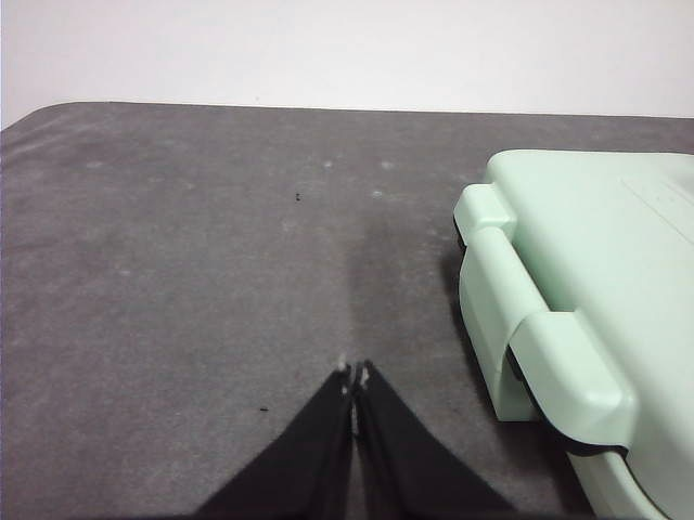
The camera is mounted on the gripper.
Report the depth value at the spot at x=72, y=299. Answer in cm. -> approximately 31.9 cm
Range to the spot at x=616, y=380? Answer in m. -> approximately 0.173 m
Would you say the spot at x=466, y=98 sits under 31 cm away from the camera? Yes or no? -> no
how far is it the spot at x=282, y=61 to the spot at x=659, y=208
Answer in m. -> approximately 0.519 m
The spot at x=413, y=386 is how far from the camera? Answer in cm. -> approximately 27.0 cm
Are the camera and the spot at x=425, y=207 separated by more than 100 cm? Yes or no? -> no
